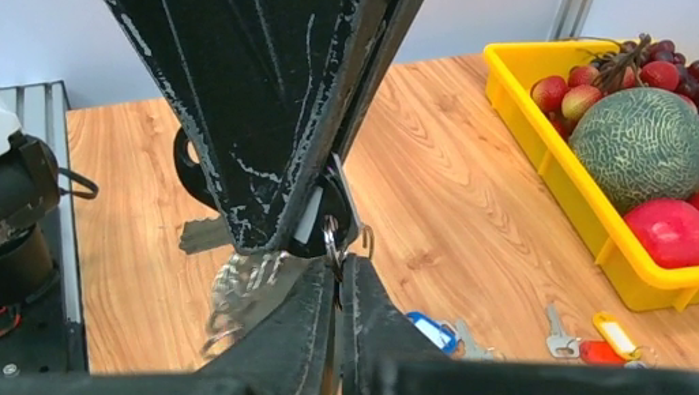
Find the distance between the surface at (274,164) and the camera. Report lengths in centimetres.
11.8 cm
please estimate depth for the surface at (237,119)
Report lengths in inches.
4.6 in
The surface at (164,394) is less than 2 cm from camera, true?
no
